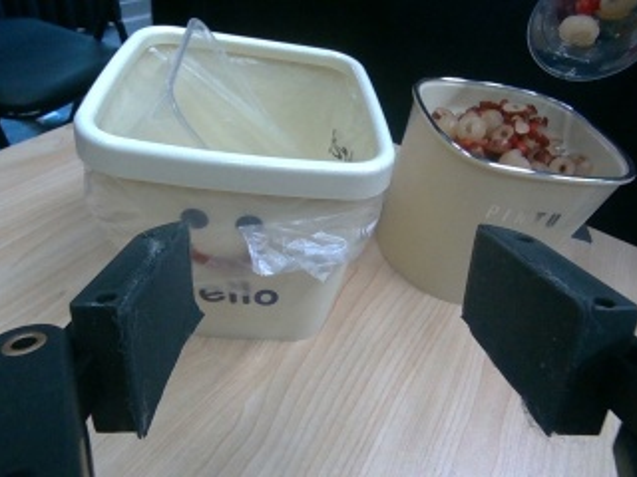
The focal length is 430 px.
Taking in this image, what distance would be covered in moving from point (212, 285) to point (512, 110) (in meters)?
0.254

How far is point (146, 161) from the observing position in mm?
185

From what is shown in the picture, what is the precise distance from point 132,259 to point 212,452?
193 mm

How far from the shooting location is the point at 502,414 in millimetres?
288

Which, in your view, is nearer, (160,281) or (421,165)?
(160,281)

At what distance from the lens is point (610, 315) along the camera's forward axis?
7.1cm

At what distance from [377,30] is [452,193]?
1.114 meters

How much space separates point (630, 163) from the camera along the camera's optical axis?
308mm

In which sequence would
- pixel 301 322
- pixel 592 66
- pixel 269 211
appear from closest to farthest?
pixel 269 211
pixel 301 322
pixel 592 66

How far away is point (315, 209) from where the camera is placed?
212 millimetres

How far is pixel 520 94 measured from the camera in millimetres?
370

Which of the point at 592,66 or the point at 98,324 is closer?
the point at 98,324

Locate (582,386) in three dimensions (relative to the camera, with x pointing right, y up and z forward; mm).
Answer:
(44, -25, 75)

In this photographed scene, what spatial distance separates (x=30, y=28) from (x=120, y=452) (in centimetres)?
115.6

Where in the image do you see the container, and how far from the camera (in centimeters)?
(237, 165), 18.9 centimeters

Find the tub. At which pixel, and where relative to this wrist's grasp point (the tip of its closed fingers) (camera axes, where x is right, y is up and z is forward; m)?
(506, 199), offset (0.118, 0.031, 0.172)

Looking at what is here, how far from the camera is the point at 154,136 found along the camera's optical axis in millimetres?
227

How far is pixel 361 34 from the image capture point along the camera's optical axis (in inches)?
50.60

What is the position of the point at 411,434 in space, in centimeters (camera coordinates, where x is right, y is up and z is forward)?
(5.6, -11.9, 26.5)
